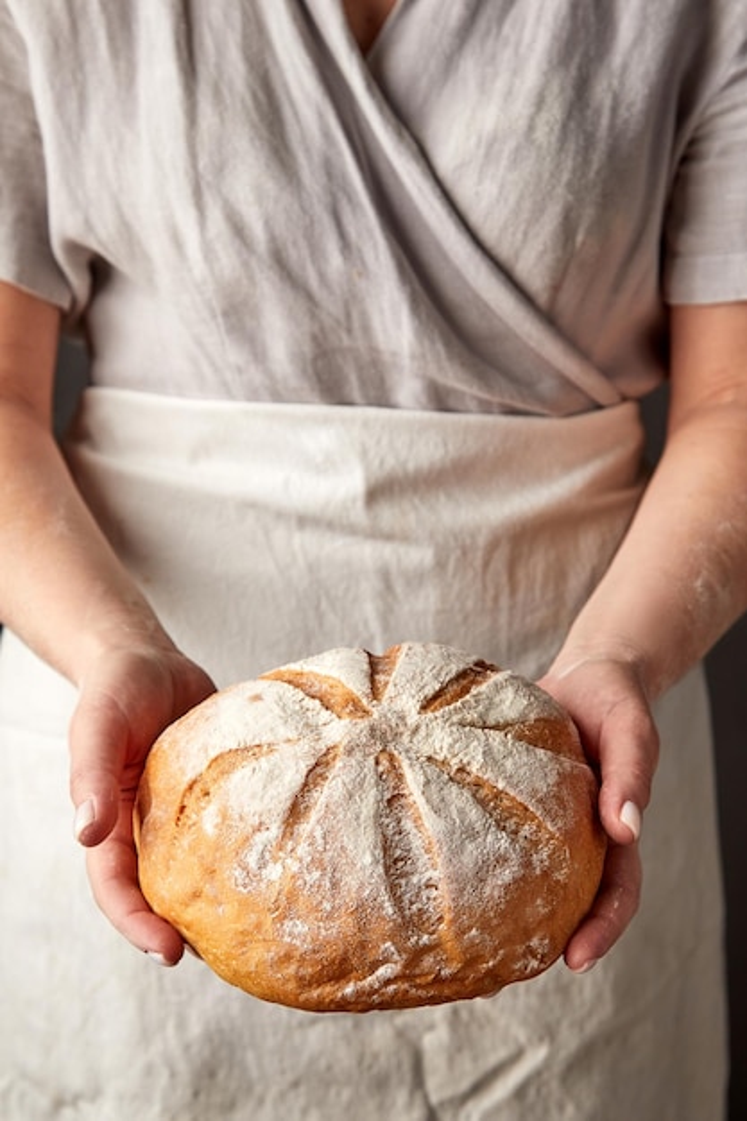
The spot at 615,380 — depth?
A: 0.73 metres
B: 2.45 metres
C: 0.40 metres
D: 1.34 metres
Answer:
D: 1.34 metres
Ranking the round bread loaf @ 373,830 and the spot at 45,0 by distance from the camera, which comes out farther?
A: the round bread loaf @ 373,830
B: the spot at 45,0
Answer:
B: the spot at 45,0
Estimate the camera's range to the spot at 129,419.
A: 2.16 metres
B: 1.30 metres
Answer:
B: 1.30 metres
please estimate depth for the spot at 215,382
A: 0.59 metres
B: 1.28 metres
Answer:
B: 1.28 metres
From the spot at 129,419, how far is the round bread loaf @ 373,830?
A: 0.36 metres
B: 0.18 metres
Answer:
A: 0.36 metres
